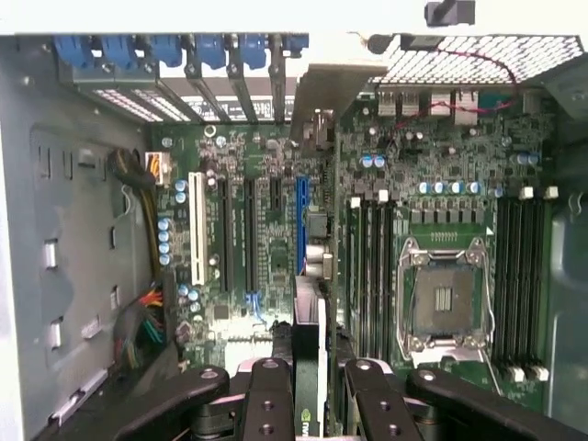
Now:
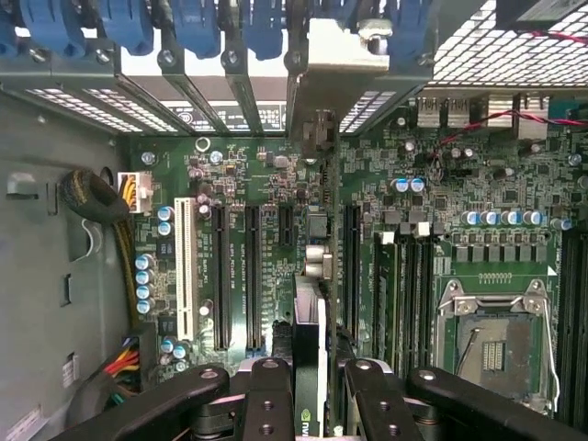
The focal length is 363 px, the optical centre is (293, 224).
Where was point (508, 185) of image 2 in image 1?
[454, 162]
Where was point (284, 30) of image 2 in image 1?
[267, 50]
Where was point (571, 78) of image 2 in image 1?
[491, 77]
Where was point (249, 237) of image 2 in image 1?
[247, 204]
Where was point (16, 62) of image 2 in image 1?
[91, 72]
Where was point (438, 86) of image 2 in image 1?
[391, 84]
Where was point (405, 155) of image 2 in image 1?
[370, 138]
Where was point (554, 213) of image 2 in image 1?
[490, 184]
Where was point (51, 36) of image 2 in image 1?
[119, 56]
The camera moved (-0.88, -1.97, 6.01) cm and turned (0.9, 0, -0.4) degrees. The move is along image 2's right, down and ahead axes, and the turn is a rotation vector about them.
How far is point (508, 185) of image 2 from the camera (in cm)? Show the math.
In image 1: (454, 162)
Lens distortion: small
Corrected for the turn = (454, 162) rotated by (-0.9, 0, 0.4) degrees = (454, 169)
Disparity in x = 454 - 508 = -54 px
Pixels from centre = 454 - 293 = 161 px
Depth = (focal length * move right - pixels from centre * move ahead) / disparity = (363 * (-0.88) - 161 * 6.01) / (-54) = (-319.44 - 967.61) / (-54) = -1287.05 / (-54) = 23.8 cm
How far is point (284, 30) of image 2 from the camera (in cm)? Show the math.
In image 1: (267, 50)
Lens distortion: small
Corrected for the turn = (267, 50) rotated by (-0.9, 0, 0.4) degrees = (268, 57)
Disparity in y = 57 - 30 = 27 px
Pixels from centre = 57 - 224 = -167 px
Depth = (focal length * move down - pixels from centre * move ahead) / disparity = (363 * (-1.97) - (-167) * 6.01) / 27 = (-715.11 - (-1003.67)) / 27 = 288.56 / 27 = 10.7 cm
